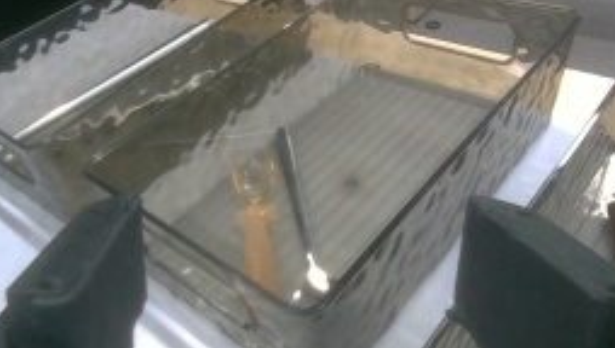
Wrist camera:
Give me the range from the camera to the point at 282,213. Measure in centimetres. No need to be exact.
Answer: 33 cm
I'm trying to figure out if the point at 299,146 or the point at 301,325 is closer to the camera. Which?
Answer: The point at 301,325
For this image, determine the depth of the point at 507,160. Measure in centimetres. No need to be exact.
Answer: 32 cm
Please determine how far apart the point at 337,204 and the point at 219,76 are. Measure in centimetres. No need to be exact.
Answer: 11 cm
